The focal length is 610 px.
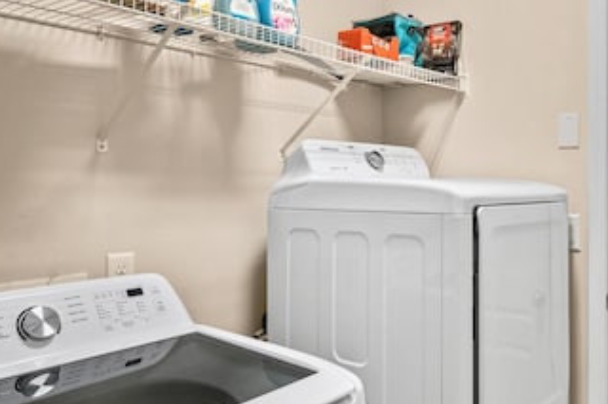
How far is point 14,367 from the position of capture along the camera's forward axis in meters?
1.34

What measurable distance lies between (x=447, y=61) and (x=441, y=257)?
1.08 metres

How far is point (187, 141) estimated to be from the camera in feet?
6.34

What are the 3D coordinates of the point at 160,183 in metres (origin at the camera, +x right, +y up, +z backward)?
(-0.40, 0.06, -1.88)

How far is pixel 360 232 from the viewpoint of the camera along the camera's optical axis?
164 cm

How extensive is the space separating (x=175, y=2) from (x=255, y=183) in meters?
0.76

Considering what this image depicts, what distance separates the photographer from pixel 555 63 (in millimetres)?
2032

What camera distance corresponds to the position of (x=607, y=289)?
190 centimetres

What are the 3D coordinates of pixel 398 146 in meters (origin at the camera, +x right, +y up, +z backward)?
(0.38, 0.22, -2.42)

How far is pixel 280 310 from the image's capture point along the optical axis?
6.08 feet

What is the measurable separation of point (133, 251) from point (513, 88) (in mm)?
1398

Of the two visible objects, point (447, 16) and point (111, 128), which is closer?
point (111, 128)

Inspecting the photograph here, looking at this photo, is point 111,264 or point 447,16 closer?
point 111,264

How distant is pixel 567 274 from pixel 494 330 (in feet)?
1.82

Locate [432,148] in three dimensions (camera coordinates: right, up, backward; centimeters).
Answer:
(52, 22, -242)

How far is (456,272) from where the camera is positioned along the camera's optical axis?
57.3 inches

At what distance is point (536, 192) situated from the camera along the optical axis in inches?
69.1

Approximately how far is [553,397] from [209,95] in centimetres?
144

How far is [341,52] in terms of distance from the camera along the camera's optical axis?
6.89 feet

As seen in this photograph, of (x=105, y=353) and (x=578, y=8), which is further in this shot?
(x=578, y=8)

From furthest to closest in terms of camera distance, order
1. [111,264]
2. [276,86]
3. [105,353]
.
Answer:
[276,86] > [111,264] > [105,353]

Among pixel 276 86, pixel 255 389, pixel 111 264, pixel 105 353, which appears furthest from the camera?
pixel 276 86

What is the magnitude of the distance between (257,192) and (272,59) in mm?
445
